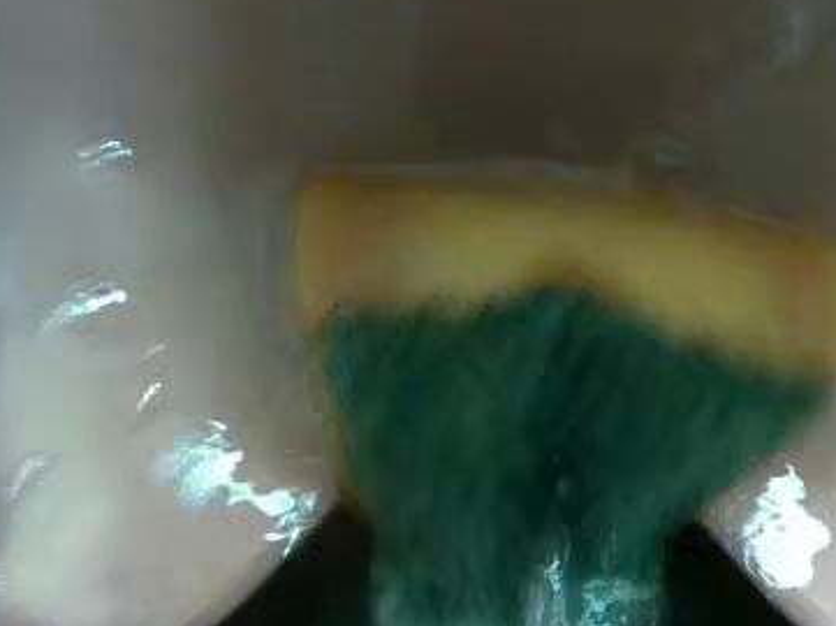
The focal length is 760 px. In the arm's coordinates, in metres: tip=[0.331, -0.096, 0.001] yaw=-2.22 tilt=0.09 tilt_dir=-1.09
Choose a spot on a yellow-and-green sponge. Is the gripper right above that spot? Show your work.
Yellow-and-green sponge: pixel (566, 402)
Where the gripper would land: (506, 504)
Offset right in the image ~ 0.006 m
Offset up in the image ~ 0.022 m
Image right, in the arm's axes = (cos(yaw), sin(yaw)) = (cos(-2.22), sin(-2.22)) = (-0.605, -0.797)
Image up, in the arm's axes = (-sin(yaw), cos(yaw)) = (0.797, -0.605)
Move = offset right * image right + offset up * image up = 0.006 * (-0.605, -0.797) + 0.022 * (0.797, -0.605) = (0.014, -0.018) m
Target = tip + move = (0.331, -0.096) + (0.014, -0.018) = (0.345, -0.114) m
Distance to move = sqrt(0.014**2 + (-0.018)**2) = 0.023 m
Lined up (within 0.02 m)? 0.023 >= 0.02, so no
